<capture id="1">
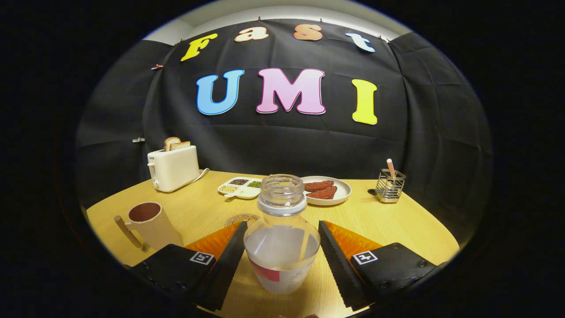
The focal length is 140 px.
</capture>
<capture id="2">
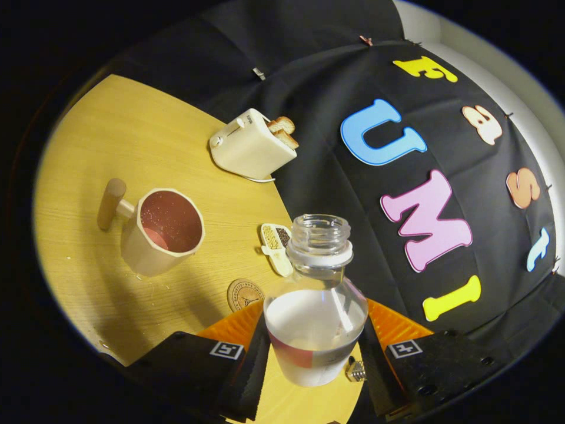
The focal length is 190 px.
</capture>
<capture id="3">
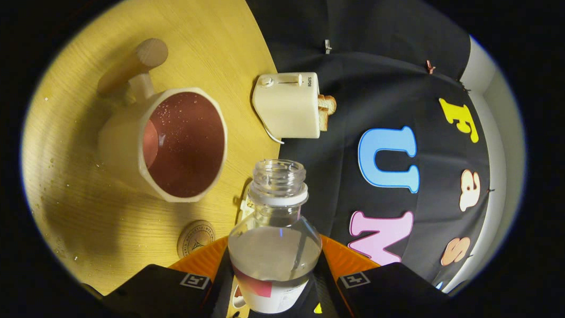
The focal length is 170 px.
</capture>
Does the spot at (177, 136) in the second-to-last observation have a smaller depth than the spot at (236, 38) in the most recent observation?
No.
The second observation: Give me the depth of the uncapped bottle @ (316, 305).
Approx. 8.9 cm.
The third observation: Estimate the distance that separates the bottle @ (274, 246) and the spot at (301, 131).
Approx. 40.9 cm.
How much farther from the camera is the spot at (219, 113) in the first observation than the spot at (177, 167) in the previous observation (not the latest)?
30.7 cm.
